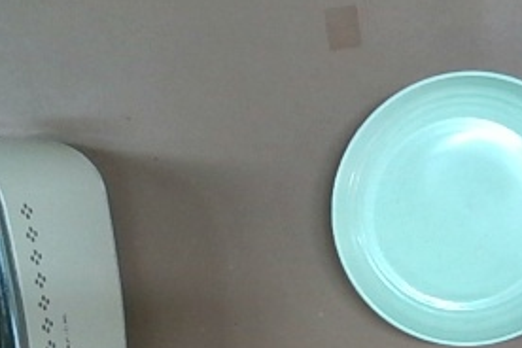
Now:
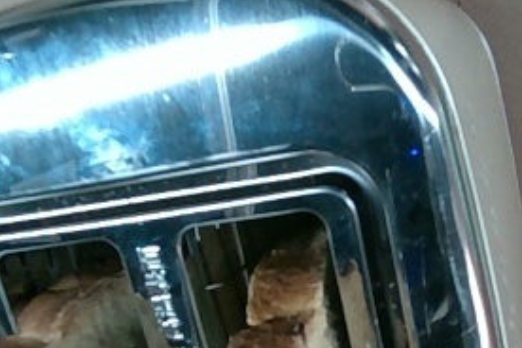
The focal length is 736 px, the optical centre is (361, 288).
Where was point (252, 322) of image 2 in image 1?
out of view
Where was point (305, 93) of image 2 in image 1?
out of view
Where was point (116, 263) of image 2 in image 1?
out of view
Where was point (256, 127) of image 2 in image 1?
out of view
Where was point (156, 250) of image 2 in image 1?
out of view
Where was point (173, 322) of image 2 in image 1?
out of view
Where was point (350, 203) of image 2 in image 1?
out of view
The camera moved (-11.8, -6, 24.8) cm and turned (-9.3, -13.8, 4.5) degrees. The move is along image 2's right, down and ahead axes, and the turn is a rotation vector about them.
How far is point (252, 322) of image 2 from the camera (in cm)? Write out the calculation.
Same point in image 1: out of view, so can't triangulate
Depth by eye ≈ 15.9 cm
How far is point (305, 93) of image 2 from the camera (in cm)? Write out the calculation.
Same point in image 1: out of view, so can't triangulate
Depth by eye ≈ 15.1 cm
